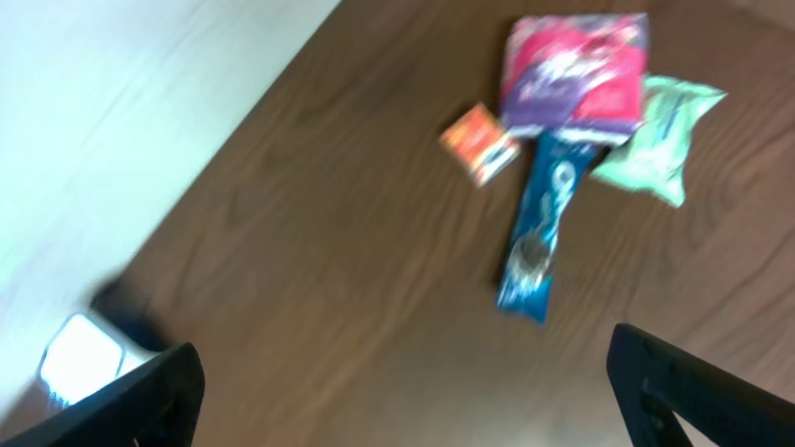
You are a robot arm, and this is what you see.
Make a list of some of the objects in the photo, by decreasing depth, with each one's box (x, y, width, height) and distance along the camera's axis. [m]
1. small orange packet: [440, 103, 79, 83], 0.449 m
2. blue snack wrapper: [497, 133, 100, 190], 0.421 m
3. pink purple snack packet: [502, 14, 146, 131], 0.398 m
4. green white candy packet: [591, 76, 134, 131], 0.396 m

